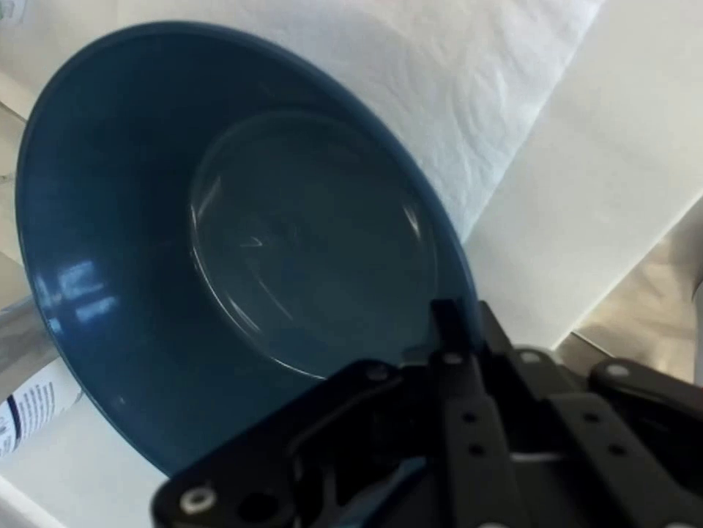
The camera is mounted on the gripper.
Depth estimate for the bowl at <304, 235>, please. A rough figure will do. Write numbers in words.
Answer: Twenty-one centimetres
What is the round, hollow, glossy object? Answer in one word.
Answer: Bowl
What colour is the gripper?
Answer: Black, with silvery screws
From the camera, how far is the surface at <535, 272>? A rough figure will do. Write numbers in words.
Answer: Twenty-one centimetres
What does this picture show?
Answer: A black robotic gripper holds the rim of an empty blue bowl above a white surface, with a labelled clear item partly visible at the left edge.
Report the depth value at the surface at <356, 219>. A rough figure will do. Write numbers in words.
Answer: Twenty centimetres
